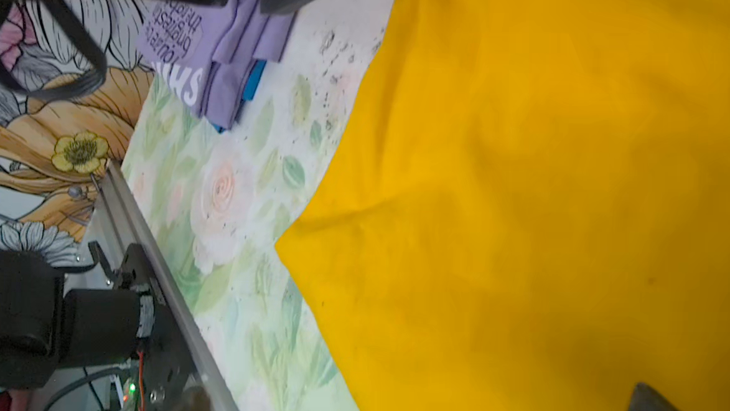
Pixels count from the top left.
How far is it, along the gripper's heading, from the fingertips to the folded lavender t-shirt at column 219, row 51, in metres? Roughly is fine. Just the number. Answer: 0.28
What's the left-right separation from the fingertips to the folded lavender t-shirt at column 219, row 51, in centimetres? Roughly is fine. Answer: left by 16
